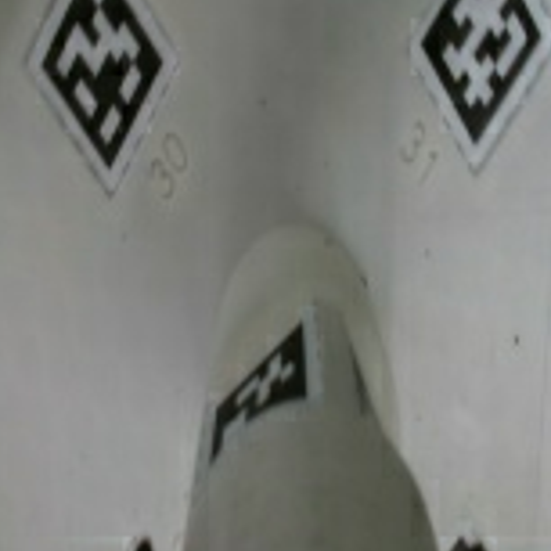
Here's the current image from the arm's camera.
Relative to the camera, the spot at pixel (x=383, y=365) sits at a depth of 0.142 m.
Looking through the camera, the spot at pixel (x=243, y=77) is about 0.131 m away.
From the viewpoint of this photo, the spot at pixel (x=423, y=210) is 0.136 m away.
In camera coordinates, the spot at pixel (x=441, y=318) has a depth of 0.141 m.
Going straight from the spot at pixel (x=214, y=268) to the spot at pixel (x=441, y=318) covers 0.056 m.
From where the picture was taken, the spot at pixel (x=1, y=397) is about 0.144 m away.
From the viewpoint of this photo, the spot at pixel (x=214, y=268) is 0.138 m away.
